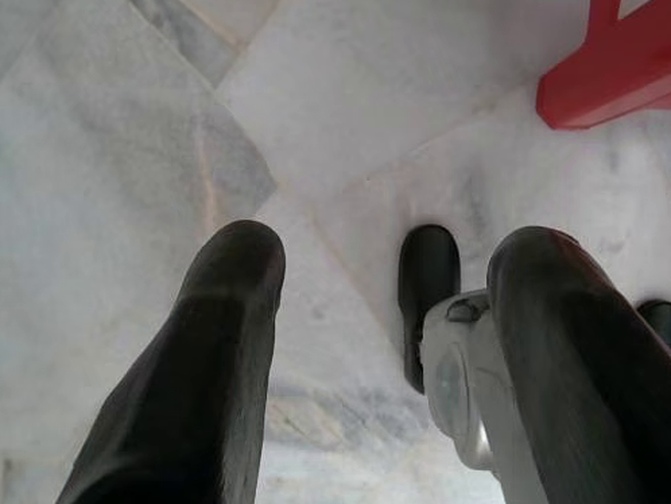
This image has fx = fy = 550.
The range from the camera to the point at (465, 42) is 61 centimeters.
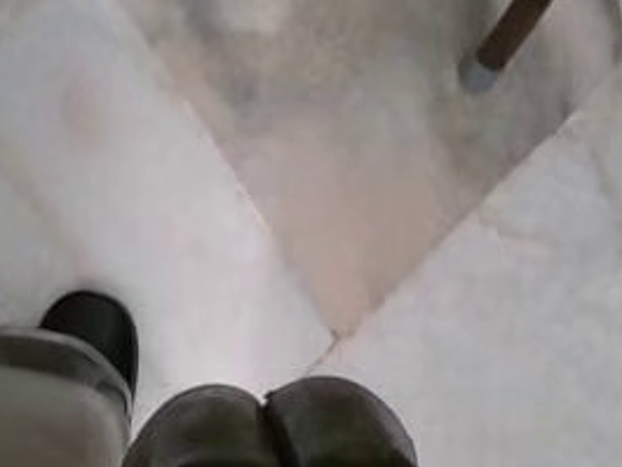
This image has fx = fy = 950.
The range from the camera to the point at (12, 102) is 60 centimeters.
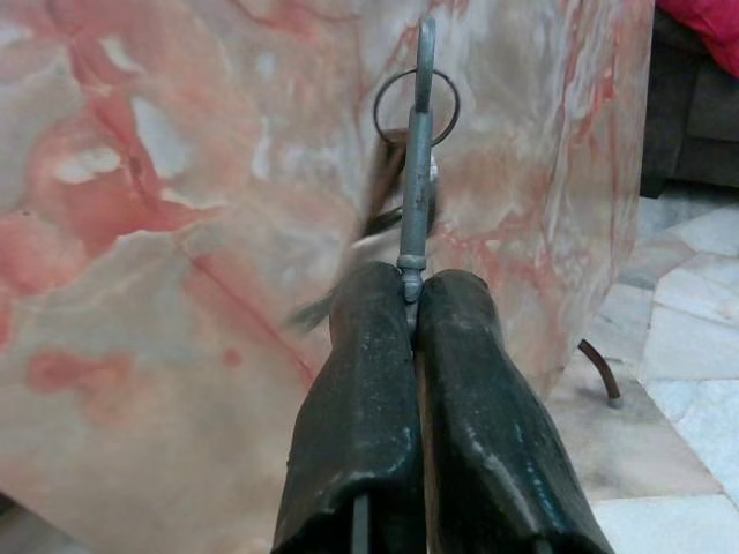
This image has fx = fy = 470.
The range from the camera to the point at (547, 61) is 44 centimeters.
